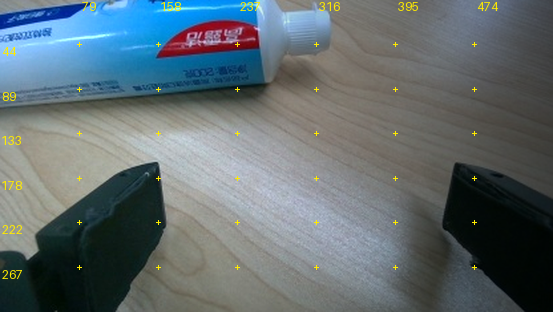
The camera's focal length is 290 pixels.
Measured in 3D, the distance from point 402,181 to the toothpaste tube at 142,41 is 108mm.
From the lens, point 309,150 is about 116mm away.
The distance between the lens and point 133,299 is 92mm.
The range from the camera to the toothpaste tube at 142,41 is 104mm.
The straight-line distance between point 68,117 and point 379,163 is 134mm.
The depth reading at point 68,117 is 126mm.
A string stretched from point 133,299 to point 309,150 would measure 80mm.
